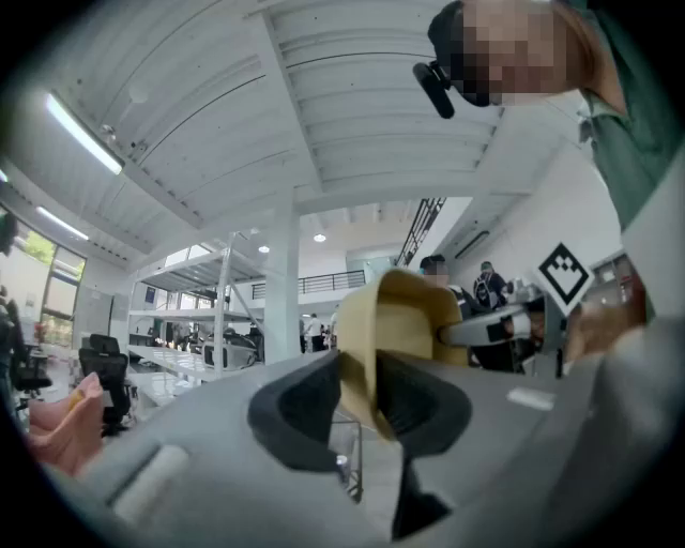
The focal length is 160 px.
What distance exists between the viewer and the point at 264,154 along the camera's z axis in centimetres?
112.8

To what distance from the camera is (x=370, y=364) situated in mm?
90

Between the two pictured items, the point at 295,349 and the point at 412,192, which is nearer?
the point at 295,349

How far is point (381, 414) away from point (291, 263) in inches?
47.11

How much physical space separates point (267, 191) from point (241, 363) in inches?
63.23

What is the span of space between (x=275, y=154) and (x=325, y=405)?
1664mm

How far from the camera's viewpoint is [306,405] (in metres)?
0.068

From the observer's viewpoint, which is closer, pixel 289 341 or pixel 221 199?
pixel 289 341

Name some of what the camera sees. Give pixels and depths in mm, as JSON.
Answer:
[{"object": "tan container", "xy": [391, 321], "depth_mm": 140}]

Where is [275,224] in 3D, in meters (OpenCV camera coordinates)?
(-0.595, -0.417, 1.261)

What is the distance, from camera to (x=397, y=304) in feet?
0.475

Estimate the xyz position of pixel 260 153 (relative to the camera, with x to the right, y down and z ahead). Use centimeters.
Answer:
(-74.3, -104.4, 111.0)

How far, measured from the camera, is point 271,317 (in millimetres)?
1058

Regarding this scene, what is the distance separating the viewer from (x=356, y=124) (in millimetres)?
983

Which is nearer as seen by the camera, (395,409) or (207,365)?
(395,409)

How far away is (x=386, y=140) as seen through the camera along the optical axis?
1.104 m

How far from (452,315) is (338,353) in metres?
0.118

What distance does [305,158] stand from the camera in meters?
1.186
